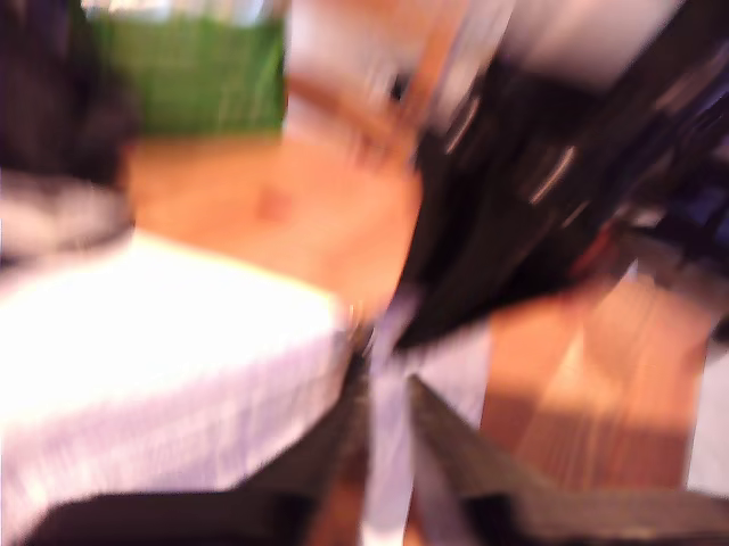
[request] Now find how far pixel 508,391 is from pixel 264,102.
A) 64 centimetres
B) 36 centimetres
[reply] B
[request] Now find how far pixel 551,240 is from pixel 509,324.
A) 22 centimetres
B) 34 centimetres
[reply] A
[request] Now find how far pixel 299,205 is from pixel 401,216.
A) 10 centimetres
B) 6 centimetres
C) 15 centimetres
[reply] A
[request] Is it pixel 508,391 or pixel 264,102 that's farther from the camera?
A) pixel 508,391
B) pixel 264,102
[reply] B
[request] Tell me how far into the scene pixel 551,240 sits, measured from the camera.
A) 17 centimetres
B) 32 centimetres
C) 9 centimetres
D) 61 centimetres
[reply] A
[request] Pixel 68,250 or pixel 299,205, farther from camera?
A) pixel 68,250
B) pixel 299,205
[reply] B
